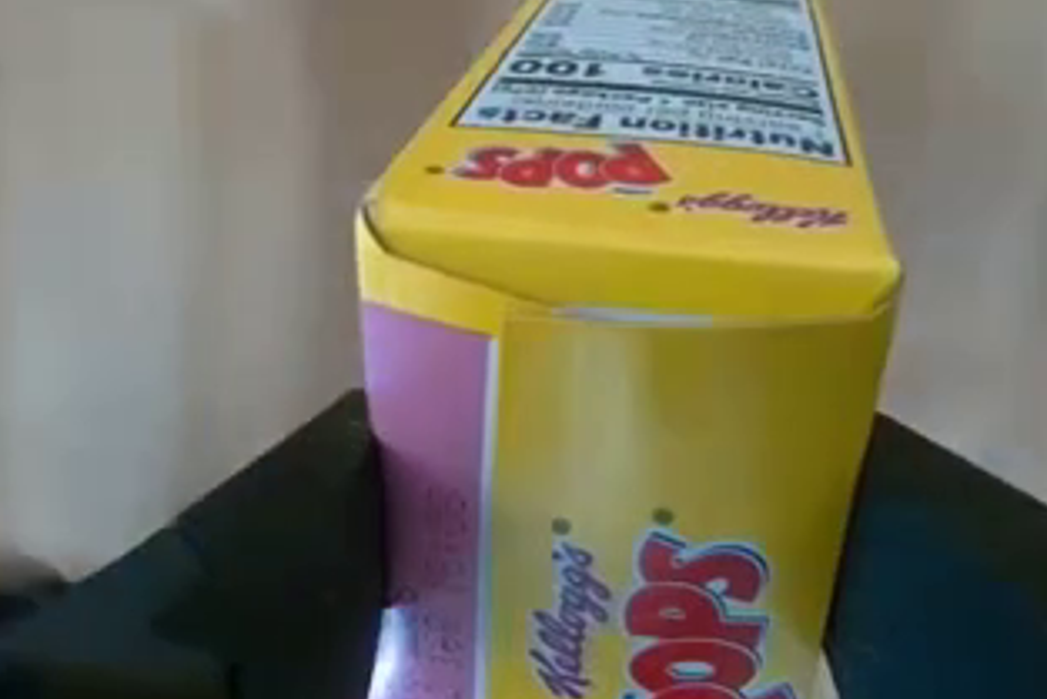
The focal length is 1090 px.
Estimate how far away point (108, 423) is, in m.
0.287
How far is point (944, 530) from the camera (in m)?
0.076
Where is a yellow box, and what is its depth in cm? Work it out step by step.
Location: (627, 275)
Edges: (368, 394), (870, 406)
Span in the image = sqrt((870 - 368)**2 + (406 - 394)**2) = 502 px
Actual span ~ 3.9 cm
Depth = focal length * actual span / span in the image = 1090 * 3.9 / 502 = 8.5 cm
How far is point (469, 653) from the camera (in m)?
0.095
